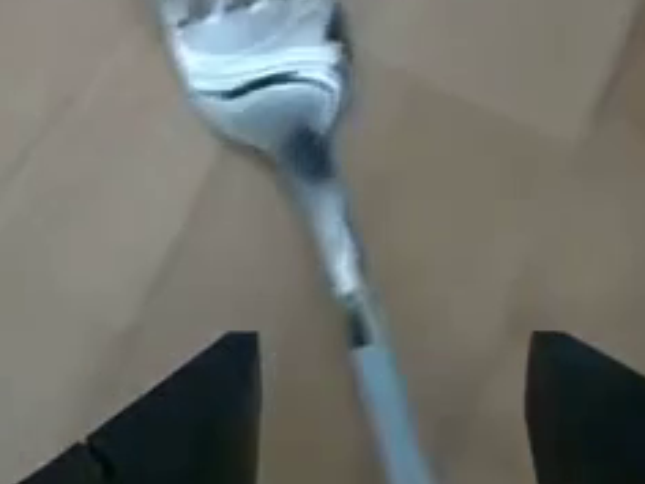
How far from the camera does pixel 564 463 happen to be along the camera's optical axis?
9.3cm

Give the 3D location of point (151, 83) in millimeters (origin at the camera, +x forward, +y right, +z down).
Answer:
(128, -25, -23)

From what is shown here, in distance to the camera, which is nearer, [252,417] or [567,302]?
[252,417]

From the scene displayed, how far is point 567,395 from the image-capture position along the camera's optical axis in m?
0.091

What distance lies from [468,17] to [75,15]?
60mm

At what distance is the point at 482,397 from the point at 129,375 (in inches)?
1.90

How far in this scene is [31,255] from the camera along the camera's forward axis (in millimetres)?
121

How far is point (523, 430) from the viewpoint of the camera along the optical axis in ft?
0.403

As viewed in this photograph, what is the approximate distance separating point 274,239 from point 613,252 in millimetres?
49

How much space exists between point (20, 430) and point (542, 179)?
3.20 inches

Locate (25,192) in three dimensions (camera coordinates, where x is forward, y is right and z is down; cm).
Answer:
(12.3, -4.2, -0.7)

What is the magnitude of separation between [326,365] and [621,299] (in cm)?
4.4

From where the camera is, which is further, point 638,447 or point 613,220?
point 613,220

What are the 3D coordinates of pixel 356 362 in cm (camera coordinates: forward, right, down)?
(12.1, 0.4, 1.6)

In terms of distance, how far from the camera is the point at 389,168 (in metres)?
0.129

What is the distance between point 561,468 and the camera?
94mm

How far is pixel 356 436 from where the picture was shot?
0.120m

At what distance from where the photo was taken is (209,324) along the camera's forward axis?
122 millimetres

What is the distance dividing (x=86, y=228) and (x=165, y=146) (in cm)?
1.6

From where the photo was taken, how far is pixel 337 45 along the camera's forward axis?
129mm

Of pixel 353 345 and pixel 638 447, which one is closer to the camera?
pixel 638 447
